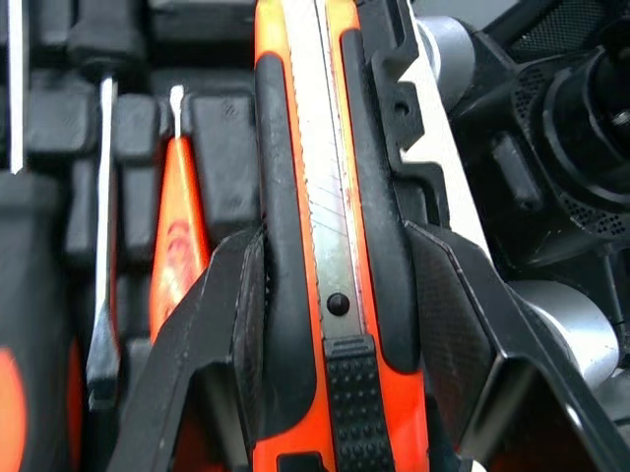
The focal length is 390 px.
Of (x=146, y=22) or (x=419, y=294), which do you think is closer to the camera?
(x=419, y=294)

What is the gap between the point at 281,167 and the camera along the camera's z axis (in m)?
0.10

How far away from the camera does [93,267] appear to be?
97 mm

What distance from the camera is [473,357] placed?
61 millimetres

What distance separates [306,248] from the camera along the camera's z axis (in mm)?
90

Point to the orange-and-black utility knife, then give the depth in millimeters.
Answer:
[315,196], 94 millimeters

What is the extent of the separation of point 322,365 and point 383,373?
0.01 meters

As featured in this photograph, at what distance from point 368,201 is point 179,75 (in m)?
0.08

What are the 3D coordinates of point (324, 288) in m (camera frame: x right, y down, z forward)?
(0.002, 0.012, 0.087)

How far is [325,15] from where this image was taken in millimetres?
108

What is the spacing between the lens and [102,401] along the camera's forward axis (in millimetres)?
89

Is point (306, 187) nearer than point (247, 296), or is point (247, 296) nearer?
point (247, 296)

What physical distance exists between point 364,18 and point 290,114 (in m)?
0.05

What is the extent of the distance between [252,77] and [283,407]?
0.10 m

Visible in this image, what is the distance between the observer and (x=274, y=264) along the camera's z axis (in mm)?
89

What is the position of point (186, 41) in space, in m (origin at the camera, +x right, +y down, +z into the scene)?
(-0.042, -0.063, 0.124)

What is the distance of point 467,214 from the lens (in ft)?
0.47
